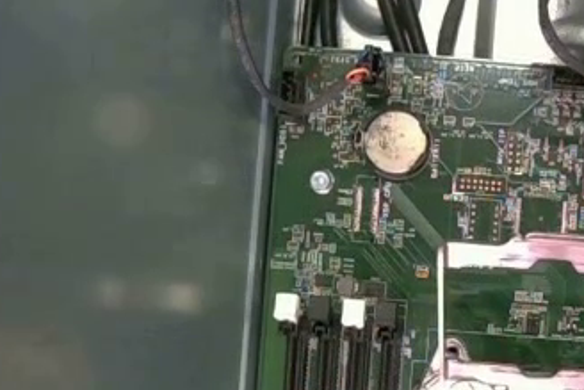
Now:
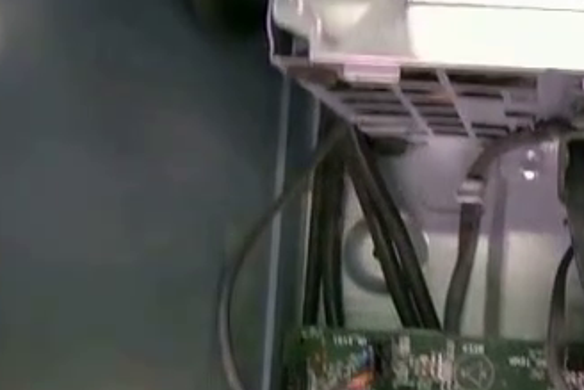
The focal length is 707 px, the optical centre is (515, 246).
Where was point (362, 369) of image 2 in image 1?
[360, 63]
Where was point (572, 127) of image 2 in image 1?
out of view
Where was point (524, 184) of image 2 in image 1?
out of view
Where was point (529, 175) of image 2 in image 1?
out of view
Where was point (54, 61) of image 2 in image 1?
out of view
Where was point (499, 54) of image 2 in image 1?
out of view
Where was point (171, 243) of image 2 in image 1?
out of view
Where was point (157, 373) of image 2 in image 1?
out of view
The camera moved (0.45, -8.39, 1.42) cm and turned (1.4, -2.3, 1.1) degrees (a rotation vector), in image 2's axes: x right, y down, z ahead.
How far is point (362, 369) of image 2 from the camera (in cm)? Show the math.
In image 1: (360, 63)
Lens distortion: small
With the camera's turn undone = (360, 63) rotated by (-1.4, 2.3, -1.1) degrees = (387, 85)
Parallax in y = 85 − 369 = -284 px
Pixels from centre = 85 − 246 = -161 px
Depth = (focal length × move down − pixels from centre × move ahead) / parallax = (707 × (-8.39) − (-161) × 1.42) / (-284) = (-5931.73 − (-228.62)) / (-284) = -5703.11 / (-284) = 20.1 cm
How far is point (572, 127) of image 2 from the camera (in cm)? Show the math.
In image 1: out of view, so can't triangulate
Depth by eye ≈ 16.4 cm
